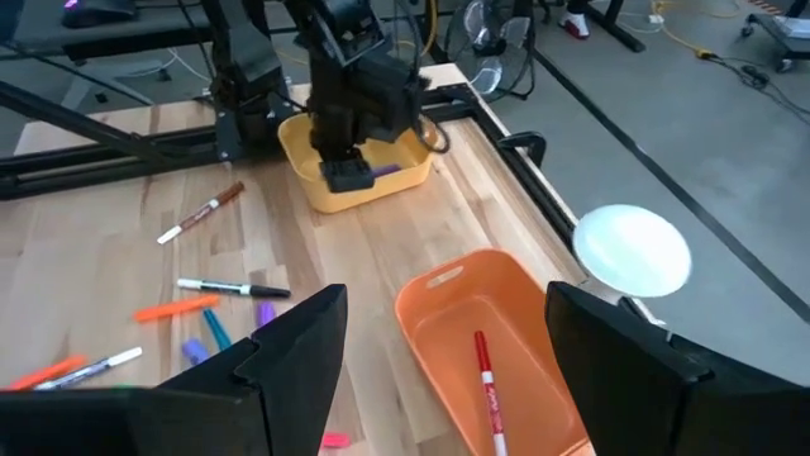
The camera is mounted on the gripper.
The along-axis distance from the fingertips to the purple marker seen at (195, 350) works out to 10 inches.
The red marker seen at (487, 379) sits 14 inches from the gripper's fingertips.
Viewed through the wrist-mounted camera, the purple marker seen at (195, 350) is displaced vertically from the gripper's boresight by 9 inches down.
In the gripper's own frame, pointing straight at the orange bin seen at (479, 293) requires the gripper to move down.
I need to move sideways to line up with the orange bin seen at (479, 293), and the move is 3 inches to the right.
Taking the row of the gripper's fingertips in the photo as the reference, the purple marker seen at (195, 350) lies below it.
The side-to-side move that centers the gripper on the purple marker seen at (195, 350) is 10 inches to the left.
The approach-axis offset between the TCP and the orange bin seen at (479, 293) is 13 inches.
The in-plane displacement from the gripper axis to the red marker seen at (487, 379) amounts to 3 inches to the right and 9 inches down.
